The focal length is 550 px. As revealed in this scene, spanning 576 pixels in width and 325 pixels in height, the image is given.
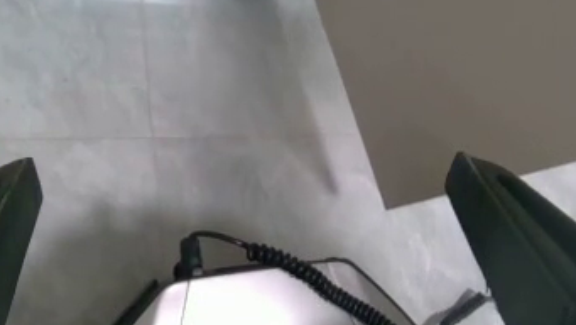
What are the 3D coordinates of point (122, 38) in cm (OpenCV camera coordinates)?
(-27.0, -20.2, 88.2)

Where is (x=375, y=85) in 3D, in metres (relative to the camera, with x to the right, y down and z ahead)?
(0.125, -0.112, 0.854)

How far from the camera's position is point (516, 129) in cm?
66.0

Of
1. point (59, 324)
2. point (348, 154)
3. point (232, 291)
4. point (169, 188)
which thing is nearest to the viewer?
point (232, 291)

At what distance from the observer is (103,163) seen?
2.696 feet

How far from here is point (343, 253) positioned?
3.194 feet

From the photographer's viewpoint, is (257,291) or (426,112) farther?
(426,112)

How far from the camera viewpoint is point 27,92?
2.604ft

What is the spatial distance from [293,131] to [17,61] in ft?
1.536

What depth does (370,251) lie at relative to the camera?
3.293 feet

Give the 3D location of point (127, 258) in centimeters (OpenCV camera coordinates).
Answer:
(-24.3, 14.4, 80.3)

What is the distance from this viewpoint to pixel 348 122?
1.047 meters

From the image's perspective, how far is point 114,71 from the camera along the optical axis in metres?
0.864

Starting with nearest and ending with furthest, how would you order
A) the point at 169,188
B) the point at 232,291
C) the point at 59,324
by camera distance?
the point at 232,291
the point at 59,324
the point at 169,188

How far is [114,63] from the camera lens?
0.867 metres

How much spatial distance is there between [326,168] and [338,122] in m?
0.092

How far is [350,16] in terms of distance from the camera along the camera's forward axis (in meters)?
0.870

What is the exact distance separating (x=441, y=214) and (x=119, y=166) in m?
0.612

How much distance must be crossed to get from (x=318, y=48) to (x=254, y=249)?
1.730 feet

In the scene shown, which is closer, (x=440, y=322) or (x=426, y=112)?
(x=426, y=112)

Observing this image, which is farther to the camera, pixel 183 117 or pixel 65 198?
pixel 183 117

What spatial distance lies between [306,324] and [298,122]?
44.5 centimetres

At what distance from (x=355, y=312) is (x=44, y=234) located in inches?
17.65
